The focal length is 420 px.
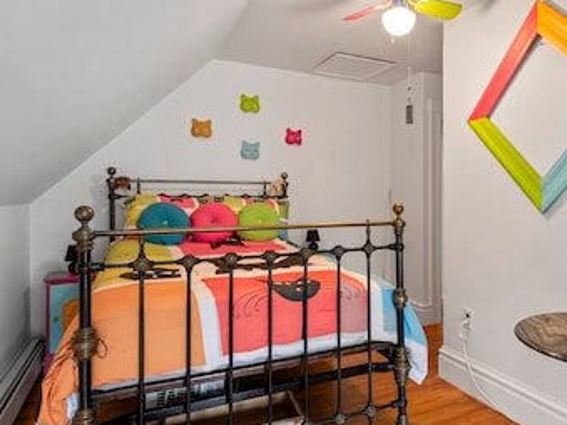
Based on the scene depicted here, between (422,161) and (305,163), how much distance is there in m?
1.08

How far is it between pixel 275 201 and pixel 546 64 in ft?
7.69

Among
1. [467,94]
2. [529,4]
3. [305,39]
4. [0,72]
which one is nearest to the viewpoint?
[0,72]

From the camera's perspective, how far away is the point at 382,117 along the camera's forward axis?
13.5 ft

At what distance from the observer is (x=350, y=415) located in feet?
6.27

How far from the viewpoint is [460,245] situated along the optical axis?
97.1 inches

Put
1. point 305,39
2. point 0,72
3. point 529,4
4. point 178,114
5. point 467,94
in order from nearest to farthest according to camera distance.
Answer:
point 0,72, point 529,4, point 467,94, point 305,39, point 178,114

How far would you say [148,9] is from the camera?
1.64 m

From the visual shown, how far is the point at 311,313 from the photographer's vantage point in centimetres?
179

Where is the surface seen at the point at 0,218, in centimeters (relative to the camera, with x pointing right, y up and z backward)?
(-149, -2, -269)

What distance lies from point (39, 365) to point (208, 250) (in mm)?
1329

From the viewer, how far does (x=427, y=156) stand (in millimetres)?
3676

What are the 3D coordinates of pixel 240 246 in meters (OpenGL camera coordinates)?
(-0.23, -0.21, -2.77)

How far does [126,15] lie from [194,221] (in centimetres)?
165

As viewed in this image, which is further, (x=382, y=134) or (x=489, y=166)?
(x=382, y=134)

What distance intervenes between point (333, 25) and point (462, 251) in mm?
1707

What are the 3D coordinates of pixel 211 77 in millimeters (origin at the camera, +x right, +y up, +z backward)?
(-546, 1123, -3666)

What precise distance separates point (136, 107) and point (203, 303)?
1894 mm

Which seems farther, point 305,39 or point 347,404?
point 305,39

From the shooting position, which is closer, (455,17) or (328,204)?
(455,17)

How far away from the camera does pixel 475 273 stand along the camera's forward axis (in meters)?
2.35

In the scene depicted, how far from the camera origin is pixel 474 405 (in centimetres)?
227

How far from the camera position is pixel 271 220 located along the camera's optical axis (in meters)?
3.00
